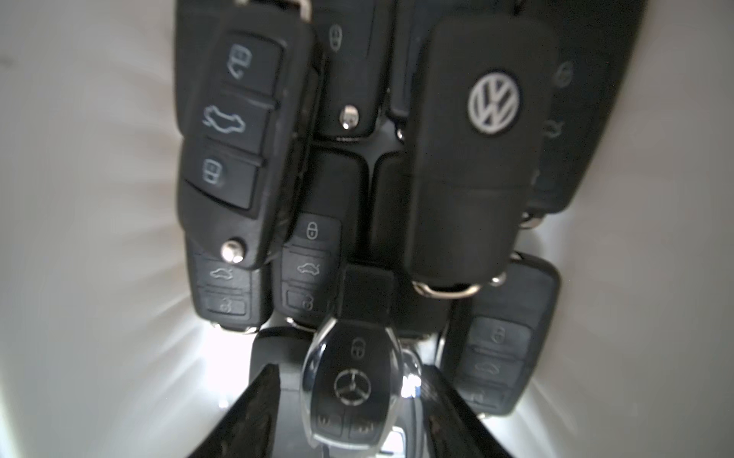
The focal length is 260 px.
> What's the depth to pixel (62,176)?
6.3 cm.
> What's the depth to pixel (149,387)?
9.4 cm.
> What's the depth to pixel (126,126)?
7.6 cm.
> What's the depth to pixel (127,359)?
8.5 cm.
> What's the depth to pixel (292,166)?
7.0 cm.
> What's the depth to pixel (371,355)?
7.9 cm.
